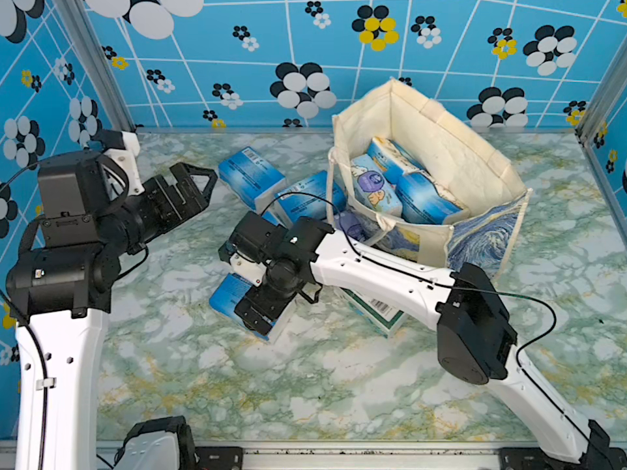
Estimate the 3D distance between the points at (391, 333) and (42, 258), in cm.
61.3
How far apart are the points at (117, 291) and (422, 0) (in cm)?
85.9
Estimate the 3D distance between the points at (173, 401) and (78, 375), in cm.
48.0
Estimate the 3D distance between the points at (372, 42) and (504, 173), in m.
0.457
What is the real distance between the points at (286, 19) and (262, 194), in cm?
38.1
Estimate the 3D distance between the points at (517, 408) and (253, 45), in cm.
86.4
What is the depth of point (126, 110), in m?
1.213
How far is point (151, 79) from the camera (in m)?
1.157
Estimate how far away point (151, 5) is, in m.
0.998
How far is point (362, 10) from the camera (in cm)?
101.6
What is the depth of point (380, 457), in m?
0.779
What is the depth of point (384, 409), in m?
0.817
